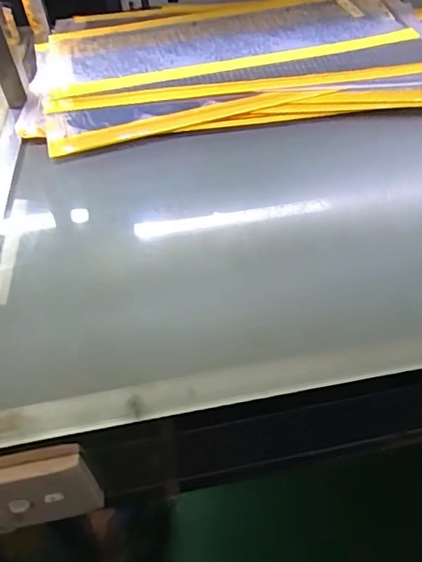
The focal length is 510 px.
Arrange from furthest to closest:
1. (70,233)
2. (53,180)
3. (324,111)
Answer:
1. (70,233)
2. (53,180)
3. (324,111)

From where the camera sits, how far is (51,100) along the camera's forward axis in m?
0.697

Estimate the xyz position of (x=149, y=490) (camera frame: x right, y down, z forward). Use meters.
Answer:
(-0.054, 0.187, 0.494)

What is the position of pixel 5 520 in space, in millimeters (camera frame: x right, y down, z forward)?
(-166, 193, 458)

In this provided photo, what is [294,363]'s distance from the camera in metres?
0.421

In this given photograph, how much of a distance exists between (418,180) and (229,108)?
0.484m

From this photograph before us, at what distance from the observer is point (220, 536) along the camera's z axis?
3.388ft

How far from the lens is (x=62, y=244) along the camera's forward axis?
93.2cm

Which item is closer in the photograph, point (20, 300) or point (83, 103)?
point (20, 300)

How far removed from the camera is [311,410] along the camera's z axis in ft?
1.434

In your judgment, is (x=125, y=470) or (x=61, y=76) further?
(x=61, y=76)

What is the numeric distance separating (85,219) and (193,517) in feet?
1.974

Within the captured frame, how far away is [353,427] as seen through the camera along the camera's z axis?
47.1 cm

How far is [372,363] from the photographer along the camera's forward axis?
410 millimetres

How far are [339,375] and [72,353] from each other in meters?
0.220

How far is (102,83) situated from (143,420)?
0.491m

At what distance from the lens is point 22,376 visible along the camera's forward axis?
44.0 cm

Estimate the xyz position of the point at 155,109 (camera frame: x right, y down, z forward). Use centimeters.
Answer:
(-7.3, -22.7, 66.3)

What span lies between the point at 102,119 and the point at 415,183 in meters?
0.628

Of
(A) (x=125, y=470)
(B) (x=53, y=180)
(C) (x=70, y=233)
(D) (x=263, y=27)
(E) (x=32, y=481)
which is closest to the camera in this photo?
(E) (x=32, y=481)

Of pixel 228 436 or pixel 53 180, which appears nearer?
pixel 228 436

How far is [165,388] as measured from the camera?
414mm

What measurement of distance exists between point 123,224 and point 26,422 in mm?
524
